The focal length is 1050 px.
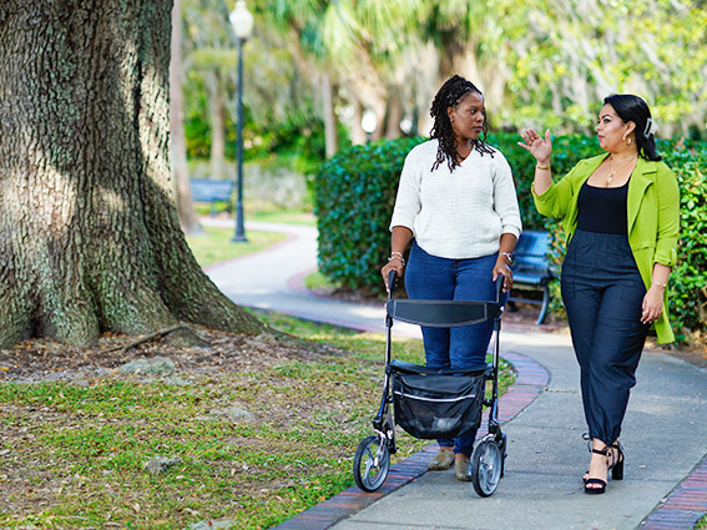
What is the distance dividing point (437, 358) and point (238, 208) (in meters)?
15.5

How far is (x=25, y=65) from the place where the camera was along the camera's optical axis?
7.09 m

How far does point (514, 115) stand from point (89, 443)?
16.2m

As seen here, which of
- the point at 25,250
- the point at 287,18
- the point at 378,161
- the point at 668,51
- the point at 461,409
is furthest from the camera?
the point at 287,18

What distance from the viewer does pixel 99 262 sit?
7368mm

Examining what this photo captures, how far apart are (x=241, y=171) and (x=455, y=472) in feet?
52.9

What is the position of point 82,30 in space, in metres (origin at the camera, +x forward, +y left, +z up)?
(7.23, 1.86, 1.61)

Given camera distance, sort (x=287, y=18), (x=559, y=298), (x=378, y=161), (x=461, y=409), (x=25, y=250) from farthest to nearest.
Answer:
(x=287, y=18) > (x=378, y=161) > (x=559, y=298) > (x=25, y=250) > (x=461, y=409)

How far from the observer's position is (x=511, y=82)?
19.4m

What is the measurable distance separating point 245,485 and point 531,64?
14576 mm

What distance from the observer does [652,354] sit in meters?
8.48

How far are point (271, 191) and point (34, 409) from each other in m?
27.2

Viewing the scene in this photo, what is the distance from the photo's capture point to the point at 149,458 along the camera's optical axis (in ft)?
16.7

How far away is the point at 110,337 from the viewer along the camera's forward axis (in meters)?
7.34

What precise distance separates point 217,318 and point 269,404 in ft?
6.06

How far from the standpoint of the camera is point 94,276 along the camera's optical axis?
7.36m

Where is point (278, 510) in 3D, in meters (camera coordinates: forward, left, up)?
(4.47, 0.32, -1.04)

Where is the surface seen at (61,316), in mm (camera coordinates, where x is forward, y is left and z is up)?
(7199, 1992, -349)

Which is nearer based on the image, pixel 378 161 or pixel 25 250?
pixel 25 250

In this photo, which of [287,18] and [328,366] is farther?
[287,18]

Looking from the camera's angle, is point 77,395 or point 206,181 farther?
point 206,181

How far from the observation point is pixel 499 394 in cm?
677

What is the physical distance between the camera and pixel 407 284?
16.3ft
